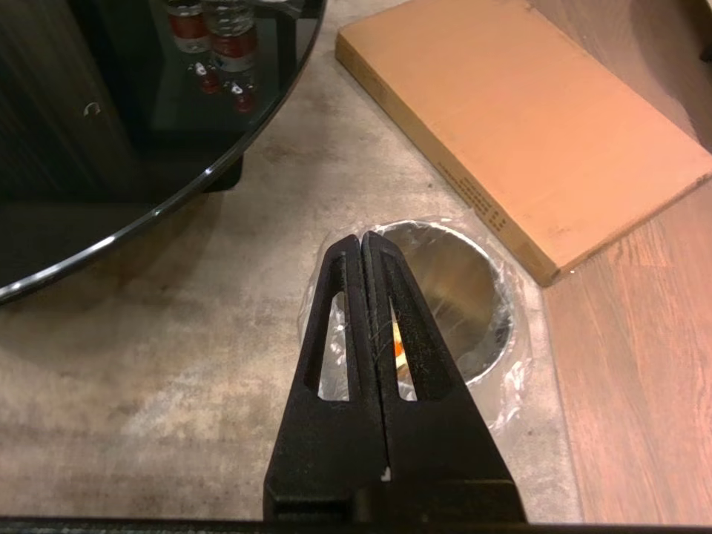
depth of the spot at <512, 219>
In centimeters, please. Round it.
The camera is 87 cm from the spot at <512, 219>.
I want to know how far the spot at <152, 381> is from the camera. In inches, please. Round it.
29 in or so.
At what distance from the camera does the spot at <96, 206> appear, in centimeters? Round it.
38 cm.
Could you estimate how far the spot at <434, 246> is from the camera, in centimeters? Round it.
The camera is 59 cm from the spot at <434, 246>.
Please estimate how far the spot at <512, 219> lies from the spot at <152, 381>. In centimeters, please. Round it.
I'd say 68 cm.
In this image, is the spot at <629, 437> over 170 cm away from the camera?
nope
